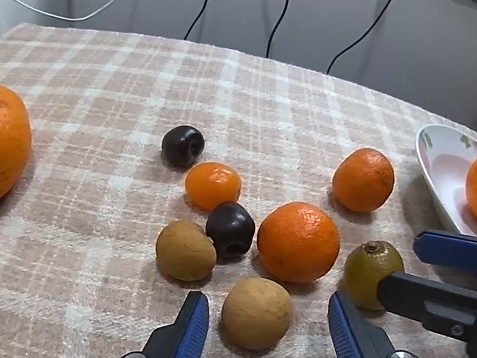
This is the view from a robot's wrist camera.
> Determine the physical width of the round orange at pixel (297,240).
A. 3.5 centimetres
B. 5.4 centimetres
A. 3.5 centimetres
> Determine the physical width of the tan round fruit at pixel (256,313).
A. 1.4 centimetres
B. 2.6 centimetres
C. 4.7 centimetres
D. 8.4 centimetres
B. 2.6 centimetres
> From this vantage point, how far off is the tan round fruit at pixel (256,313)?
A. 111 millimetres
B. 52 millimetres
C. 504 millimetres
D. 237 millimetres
A. 111 millimetres
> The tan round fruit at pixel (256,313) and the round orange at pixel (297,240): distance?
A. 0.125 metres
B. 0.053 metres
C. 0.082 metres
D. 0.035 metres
D. 0.035 metres
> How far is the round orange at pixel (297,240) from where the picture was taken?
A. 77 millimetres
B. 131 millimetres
B. 131 millimetres
